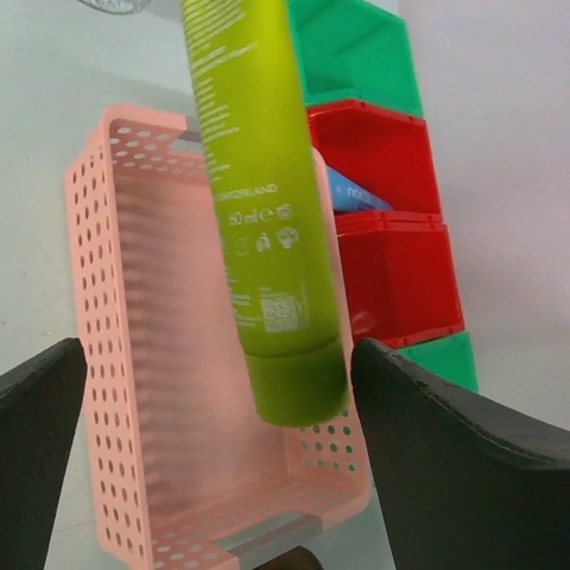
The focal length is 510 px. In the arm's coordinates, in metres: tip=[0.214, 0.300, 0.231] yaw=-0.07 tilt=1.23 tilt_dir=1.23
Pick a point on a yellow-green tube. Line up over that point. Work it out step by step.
Yellow-green tube: at (244, 65)
Going straight down, the gripper lands at: (215, 345)
Gap right in the image ≈ -0.019 m (measured in the arm's xy plane; from this camera angle, the point appears right of the landing spot)
Gap up in the image ≈ 0.063 m
Image right, in the arm's axes = (cos(yaw), sin(yaw)) = (cos(-0.07), sin(-0.07)) = (0.998, -0.070)
Image up, in the arm's axes = (-sin(yaw), cos(yaw)) = (0.070, 0.998)
Move = gap right × image right + gap up × image up = -0.019 × (0.998, -0.070) + 0.063 × (0.070, 0.998) = (-0.015, 0.064) m
Target = tip + move = (0.214, 0.300) + (-0.015, 0.064) = (0.199, 0.364) m
Length of the move = √((-0.015)² + 0.064²) = 0.066 m
Lined up to begin with (within 0.02 m)? 0.066 ≥ 0.02, so no
